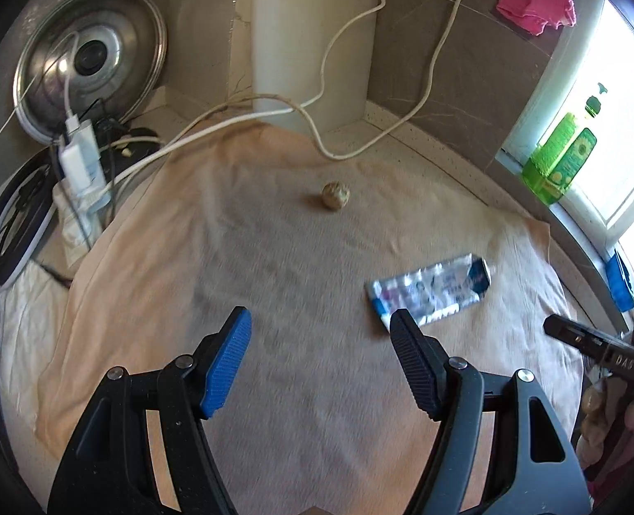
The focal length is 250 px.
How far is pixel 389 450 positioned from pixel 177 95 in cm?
59.6

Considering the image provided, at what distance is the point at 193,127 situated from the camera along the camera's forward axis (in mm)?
301

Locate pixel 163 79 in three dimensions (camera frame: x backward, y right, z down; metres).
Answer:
(-0.340, -0.305, -0.348)

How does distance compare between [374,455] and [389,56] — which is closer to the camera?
[374,455]

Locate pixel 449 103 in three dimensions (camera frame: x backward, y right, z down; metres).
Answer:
(-0.352, 0.241, -0.276)

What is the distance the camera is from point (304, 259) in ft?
0.80

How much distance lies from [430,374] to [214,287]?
18.6 cm

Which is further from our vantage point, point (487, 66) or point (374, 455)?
point (487, 66)

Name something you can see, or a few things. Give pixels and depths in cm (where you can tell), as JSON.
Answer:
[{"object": "tube", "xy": [431, 294], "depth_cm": 24.6}, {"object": "small crumpled tan ball", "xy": [336, 195], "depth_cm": 27.1}, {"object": "steel pot lid", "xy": [89, 65]}]

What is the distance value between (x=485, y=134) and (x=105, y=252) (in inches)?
22.74

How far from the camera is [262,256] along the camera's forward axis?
0.770 feet

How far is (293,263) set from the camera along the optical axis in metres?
0.24

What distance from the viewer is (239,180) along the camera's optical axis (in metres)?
0.28

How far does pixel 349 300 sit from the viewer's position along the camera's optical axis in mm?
228

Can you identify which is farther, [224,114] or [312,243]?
[224,114]

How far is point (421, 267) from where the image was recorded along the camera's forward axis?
265 millimetres

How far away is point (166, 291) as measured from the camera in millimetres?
192

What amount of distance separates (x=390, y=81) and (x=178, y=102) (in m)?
0.41
